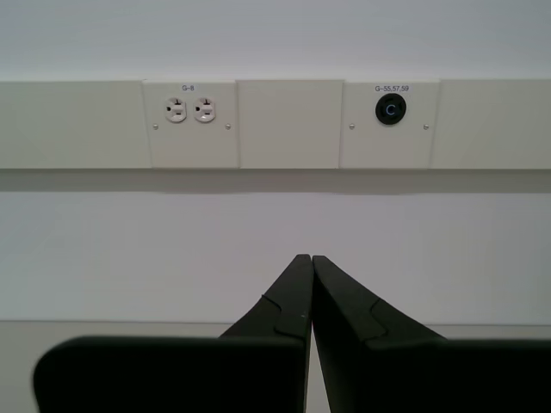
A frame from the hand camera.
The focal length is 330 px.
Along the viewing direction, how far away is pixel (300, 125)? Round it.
15 inches
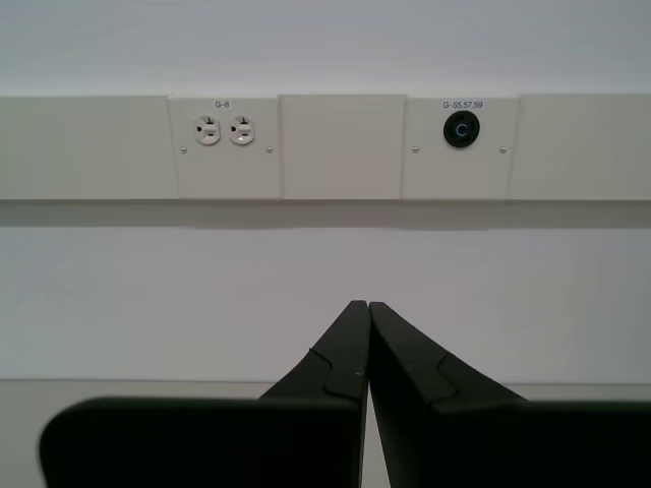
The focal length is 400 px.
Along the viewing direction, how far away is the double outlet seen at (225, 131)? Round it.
15 inches
